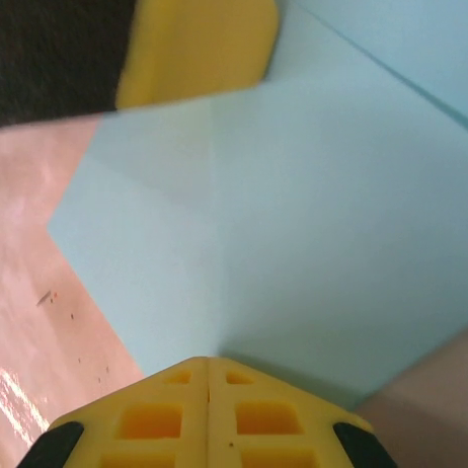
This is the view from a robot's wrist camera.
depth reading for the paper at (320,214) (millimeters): 79
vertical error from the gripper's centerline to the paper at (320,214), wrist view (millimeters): up by 41
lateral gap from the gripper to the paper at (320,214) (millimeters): right by 22
